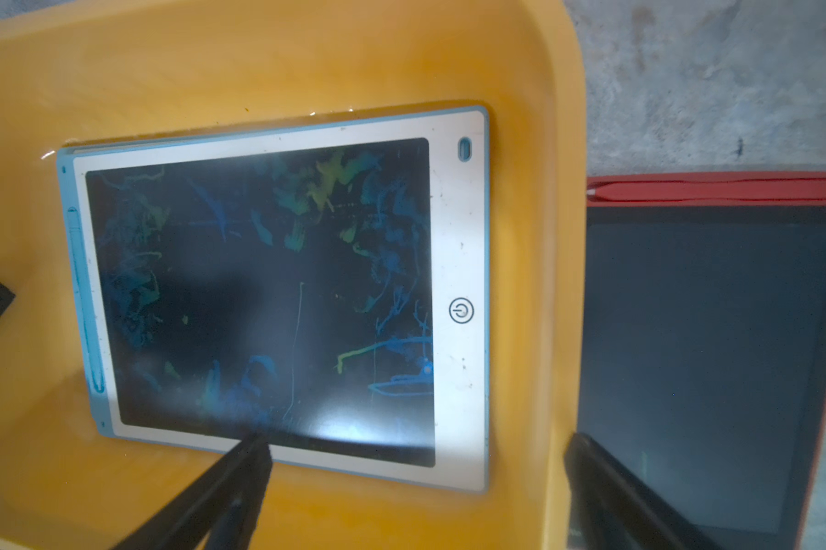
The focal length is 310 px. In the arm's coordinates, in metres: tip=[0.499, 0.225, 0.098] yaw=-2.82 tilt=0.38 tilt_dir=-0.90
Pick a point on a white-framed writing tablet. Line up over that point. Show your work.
White-framed writing tablet: at (266, 286)
Going straight down, the gripper lands at: (440, 369)
Error right in the image ~ -0.092 m
Error up in the image ~ 0.036 m
Image right, in the arm's axes = (cos(yaw), sin(yaw)) = (cos(-2.82), sin(-2.82)) = (-0.949, -0.316)
Image up, in the arm's axes = (-sin(yaw), cos(yaw)) = (0.316, -0.949)
Move = error right * image right + error up * image up = -0.092 * (-0.949, -0.316) + 0.036 * (0.316, -0.949) = (0.099, -0.005) m
New position = tip + move = (0.499, 0.225) + (0.099, -0.005) = (0.598, 0.220) m
Length of the move = sqrt(0.099**2 + (-0.005)**2) = 0.099 m
Lined up before the move (within 0.02 m)? 0.099 >= 0.02, so no
